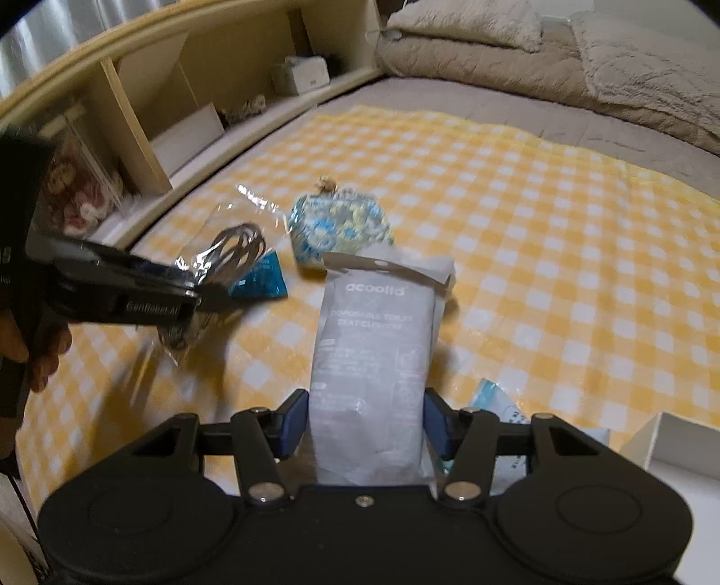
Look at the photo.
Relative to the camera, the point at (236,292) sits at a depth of 10.7 inches.
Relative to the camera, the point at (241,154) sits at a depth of 19.9 inches.
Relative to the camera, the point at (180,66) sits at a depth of 17.5 inches.
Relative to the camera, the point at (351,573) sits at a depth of 1.5 inches.
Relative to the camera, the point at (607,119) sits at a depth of 18.7 inches.
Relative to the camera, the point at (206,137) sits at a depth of 20.7 inches.
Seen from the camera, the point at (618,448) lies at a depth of 6.0 inches.
